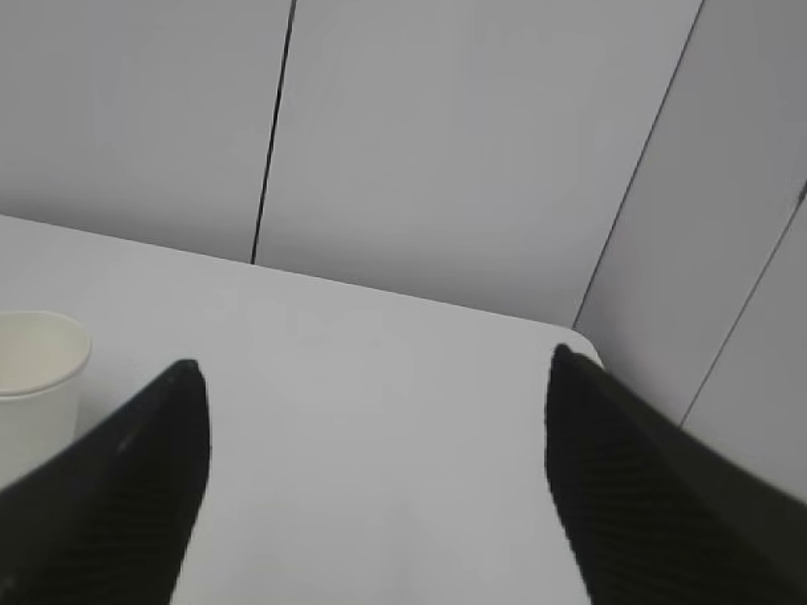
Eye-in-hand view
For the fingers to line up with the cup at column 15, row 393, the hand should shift 7.0 inches left.
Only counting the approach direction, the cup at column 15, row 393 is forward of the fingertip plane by 6.9 inches.
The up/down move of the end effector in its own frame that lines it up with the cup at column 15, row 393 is 4.7 inches down.
